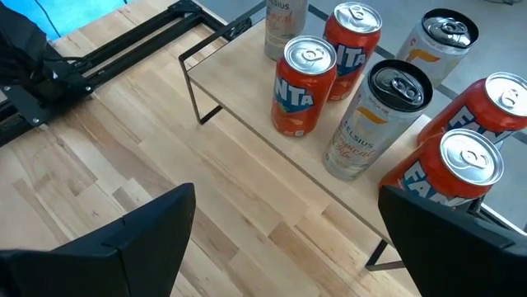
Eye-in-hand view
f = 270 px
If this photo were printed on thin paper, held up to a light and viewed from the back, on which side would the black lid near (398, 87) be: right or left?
left
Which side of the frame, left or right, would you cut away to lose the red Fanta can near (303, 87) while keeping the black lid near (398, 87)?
left
